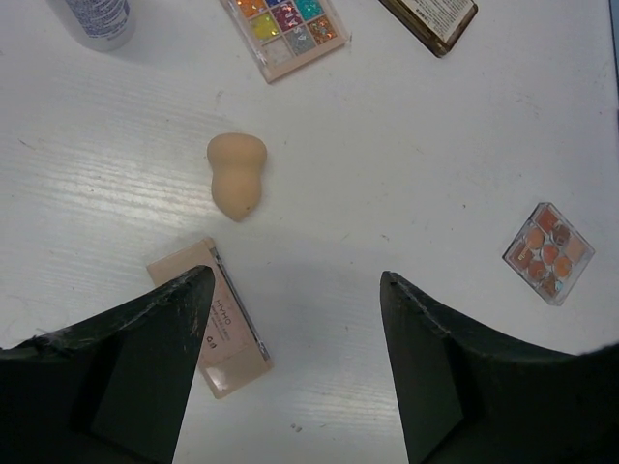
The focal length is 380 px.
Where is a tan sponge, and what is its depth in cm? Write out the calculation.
Pixel: (235, 186)
Edges: (237, 132), (237, 221)
Span in pixels = 221 − 132 = 89 px
Real span ≈ 5.8 cm
Distance from the camera = focal length × real span ÷ span in pixels = 380 × 5.8 ÷ 89 = 24.8 cm
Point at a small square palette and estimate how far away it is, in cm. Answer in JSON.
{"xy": [548, 252], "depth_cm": 33.7}
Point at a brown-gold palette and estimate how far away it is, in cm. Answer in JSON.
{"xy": [432, 14], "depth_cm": 29.7}
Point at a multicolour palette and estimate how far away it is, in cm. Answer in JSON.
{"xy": [283, 24], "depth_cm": 27.3}
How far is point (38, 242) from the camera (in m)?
0.24
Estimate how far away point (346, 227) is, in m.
0.29
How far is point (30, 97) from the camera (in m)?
0.24
